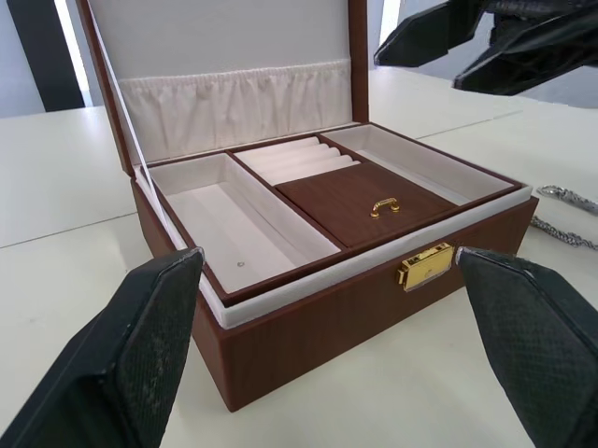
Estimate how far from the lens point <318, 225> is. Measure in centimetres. approximately 19.3 centimetres
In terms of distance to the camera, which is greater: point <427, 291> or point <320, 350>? point <427, 291>
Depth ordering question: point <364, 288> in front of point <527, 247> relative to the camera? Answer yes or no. yes
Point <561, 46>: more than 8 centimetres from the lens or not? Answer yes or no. yes
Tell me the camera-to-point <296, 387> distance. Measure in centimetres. approximately 17.9 centimetres
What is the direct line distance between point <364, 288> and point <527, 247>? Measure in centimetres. approximately 17.6 centimetres
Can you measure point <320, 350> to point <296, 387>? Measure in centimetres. approximately 2.1 centimetres
